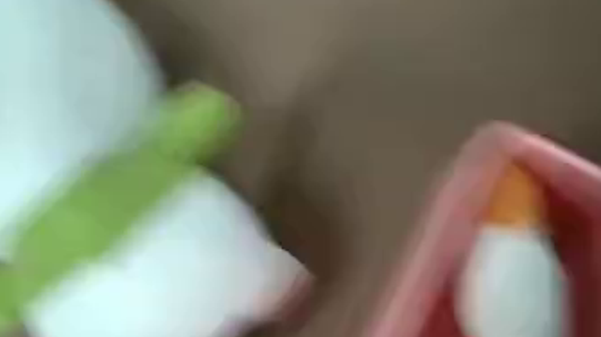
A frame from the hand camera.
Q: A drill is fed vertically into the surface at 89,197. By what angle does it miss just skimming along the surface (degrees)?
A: 72 degrees
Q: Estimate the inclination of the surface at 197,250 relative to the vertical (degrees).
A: 67 degrees
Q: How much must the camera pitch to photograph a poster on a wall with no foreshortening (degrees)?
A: 88 degrees
